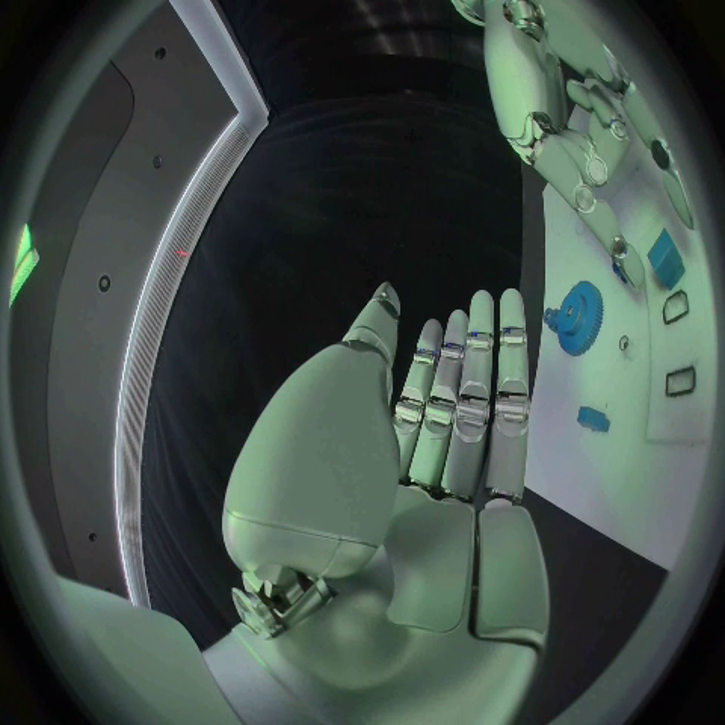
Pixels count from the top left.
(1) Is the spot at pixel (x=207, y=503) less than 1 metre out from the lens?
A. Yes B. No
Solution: A.
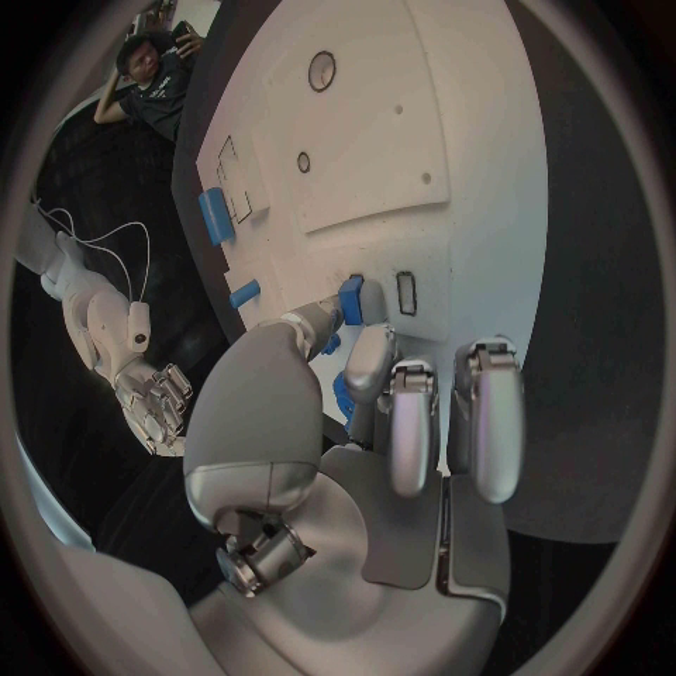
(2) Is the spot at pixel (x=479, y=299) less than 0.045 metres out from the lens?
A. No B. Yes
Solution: A.
